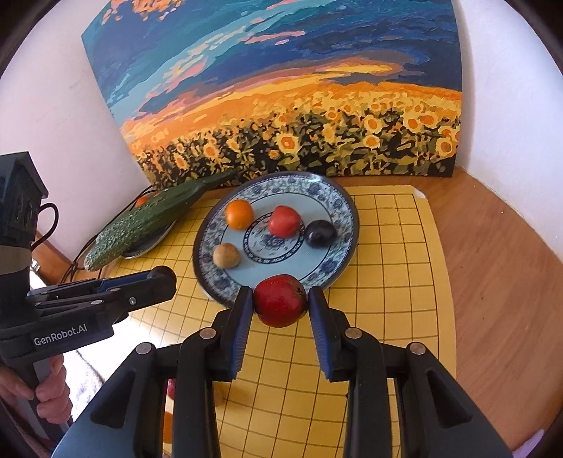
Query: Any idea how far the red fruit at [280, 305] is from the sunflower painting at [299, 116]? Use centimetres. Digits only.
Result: 20.3
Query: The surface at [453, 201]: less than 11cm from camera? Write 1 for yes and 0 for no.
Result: 0
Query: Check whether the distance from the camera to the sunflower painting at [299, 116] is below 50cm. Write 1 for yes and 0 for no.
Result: 1
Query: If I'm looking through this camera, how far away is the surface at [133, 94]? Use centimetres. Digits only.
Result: 20.9
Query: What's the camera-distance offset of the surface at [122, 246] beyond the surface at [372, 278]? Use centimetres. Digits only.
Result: 7.9
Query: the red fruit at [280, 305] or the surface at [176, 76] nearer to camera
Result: red fruit at [280, 305]
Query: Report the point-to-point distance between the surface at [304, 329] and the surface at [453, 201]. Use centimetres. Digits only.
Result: 22.1
